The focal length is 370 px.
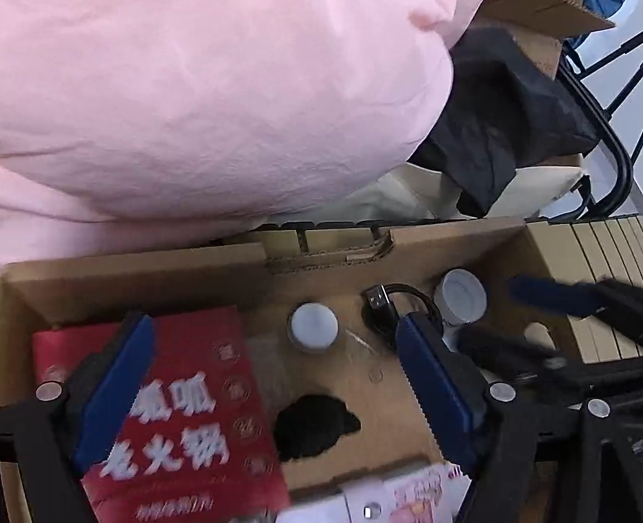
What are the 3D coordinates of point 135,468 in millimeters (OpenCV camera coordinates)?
(-77, 95, 131)

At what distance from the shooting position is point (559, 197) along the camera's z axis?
1.368 ft

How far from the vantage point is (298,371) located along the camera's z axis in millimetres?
210

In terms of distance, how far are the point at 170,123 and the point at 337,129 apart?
7.1 cm

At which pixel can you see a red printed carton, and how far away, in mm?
(180, 413), 150 mm

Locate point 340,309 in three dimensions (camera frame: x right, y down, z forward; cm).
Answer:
(1.2, 3.0, 23.6)

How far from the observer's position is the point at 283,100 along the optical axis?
0.430 feet

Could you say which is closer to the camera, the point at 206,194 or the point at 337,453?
the point at 206,194

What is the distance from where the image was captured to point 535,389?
0.377ft

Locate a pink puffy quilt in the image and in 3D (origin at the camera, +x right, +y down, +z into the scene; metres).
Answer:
(120, 50), at (-0.064, -0.068, 0.094)

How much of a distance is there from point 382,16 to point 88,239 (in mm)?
170

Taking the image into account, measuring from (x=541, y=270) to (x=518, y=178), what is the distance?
157mm

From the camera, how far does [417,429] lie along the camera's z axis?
0.709 feet

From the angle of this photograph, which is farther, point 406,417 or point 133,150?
point 406,417

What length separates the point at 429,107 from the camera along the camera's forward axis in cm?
19.4

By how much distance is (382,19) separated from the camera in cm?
13.9

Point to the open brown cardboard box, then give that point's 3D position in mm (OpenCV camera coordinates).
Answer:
(169,276), at (-65, 8, 152)

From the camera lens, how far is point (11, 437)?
52mm

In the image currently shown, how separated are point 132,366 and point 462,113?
12.15 inches

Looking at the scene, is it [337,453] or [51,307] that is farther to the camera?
[337,453]
